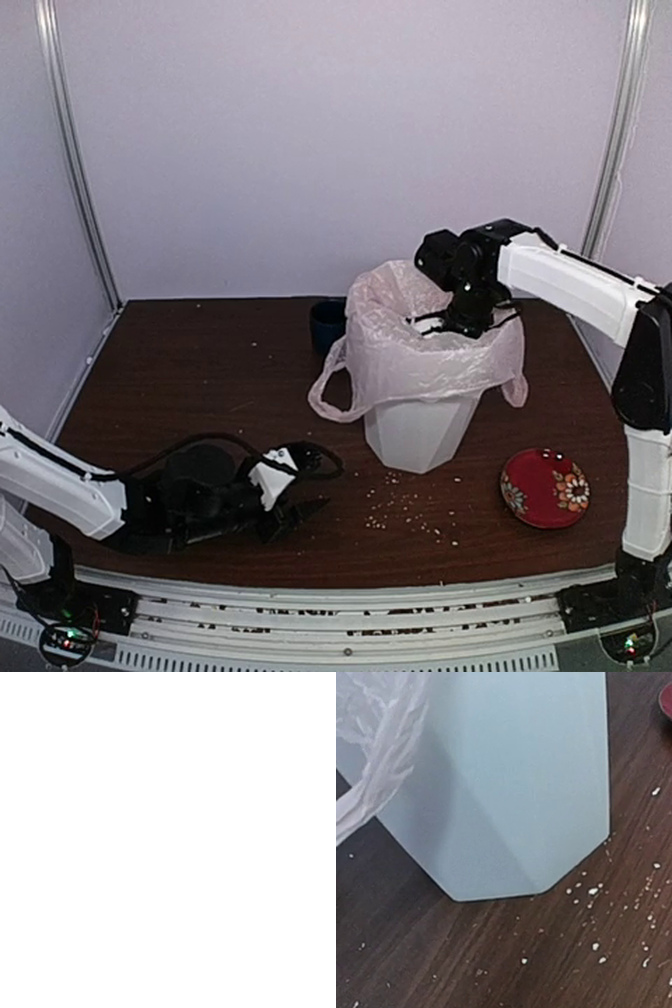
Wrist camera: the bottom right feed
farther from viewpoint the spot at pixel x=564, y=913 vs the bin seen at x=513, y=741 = the spot at pixel x=564, y=913
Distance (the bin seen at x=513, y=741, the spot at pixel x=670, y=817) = 141 mm
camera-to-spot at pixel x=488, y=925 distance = 252 mm
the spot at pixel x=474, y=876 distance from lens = 250 mm
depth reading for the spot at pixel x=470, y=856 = 235 mm
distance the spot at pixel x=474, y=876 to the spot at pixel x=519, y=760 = 85 mm
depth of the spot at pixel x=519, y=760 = 199 mm
